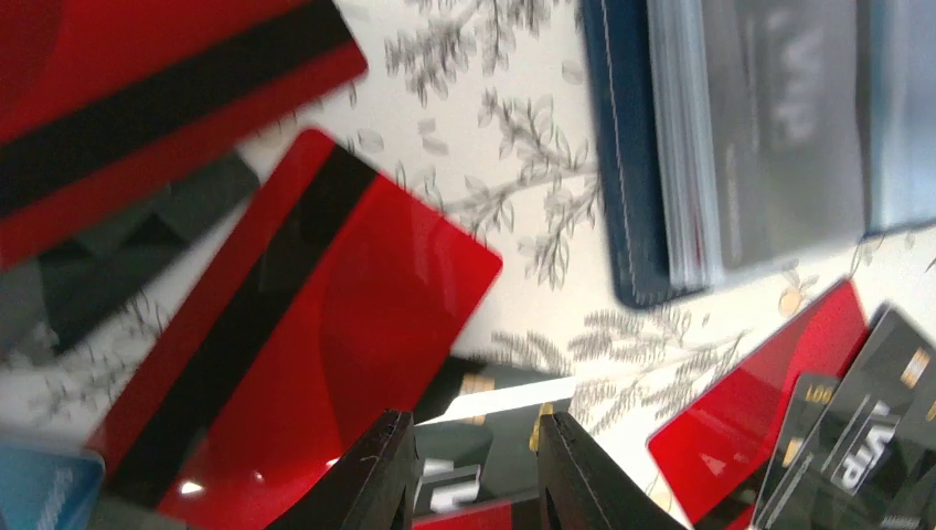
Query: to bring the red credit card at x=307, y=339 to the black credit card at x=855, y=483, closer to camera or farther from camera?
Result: Farther.
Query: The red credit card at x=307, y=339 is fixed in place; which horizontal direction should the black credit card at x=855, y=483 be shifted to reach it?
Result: Left.
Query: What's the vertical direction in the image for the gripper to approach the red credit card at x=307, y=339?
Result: Up.
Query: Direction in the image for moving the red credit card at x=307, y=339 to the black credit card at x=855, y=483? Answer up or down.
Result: Down.
